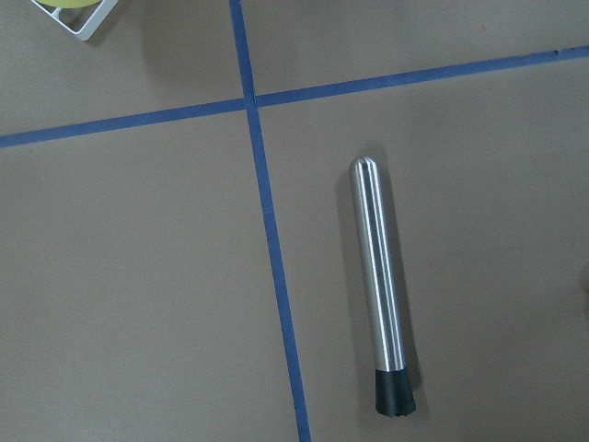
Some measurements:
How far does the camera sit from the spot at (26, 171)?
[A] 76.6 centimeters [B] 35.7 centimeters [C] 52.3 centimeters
[B]
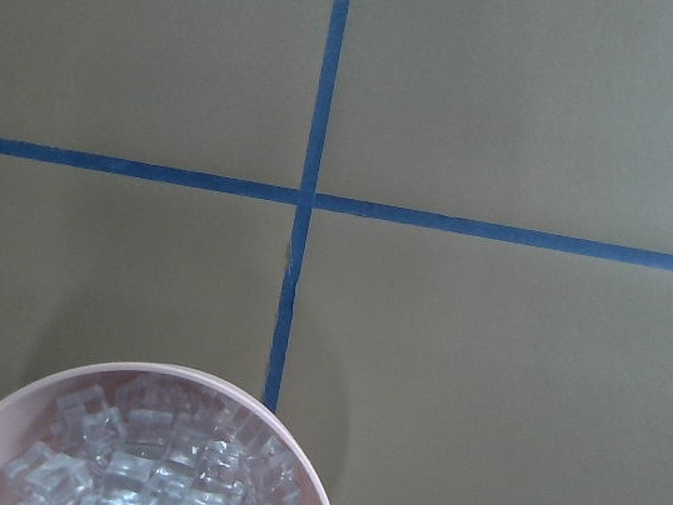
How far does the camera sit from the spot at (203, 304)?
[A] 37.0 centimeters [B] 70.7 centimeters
[A]
